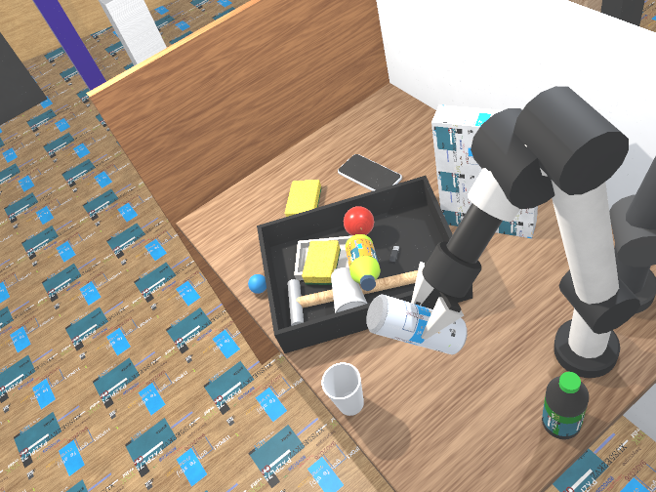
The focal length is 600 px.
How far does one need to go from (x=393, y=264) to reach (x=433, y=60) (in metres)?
0.54

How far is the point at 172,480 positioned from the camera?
1.92 metres

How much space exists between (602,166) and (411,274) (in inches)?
25.13

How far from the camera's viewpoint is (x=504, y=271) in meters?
1.23

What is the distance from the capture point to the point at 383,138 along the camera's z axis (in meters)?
1.57

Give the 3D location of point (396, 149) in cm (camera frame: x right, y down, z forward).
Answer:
(17.7, -24.7, 152.8)

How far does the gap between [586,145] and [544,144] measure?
0.151 feet

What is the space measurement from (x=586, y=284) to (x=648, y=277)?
33.9 centimetres

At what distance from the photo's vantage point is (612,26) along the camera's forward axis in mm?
983

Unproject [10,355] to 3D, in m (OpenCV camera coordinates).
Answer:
(-1.253, 0.433, 2.391)

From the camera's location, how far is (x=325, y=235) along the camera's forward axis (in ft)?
4.57

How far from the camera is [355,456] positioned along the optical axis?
183.7 cm

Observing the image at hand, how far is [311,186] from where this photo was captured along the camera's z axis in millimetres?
1467

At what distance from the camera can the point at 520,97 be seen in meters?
1.28

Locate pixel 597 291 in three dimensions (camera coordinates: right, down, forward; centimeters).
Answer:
(39.7, 6.7, 86.9)

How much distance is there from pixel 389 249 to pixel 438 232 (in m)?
0.12

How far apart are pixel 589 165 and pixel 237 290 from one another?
0.89m

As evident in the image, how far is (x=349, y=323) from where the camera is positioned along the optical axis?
3.895 ft
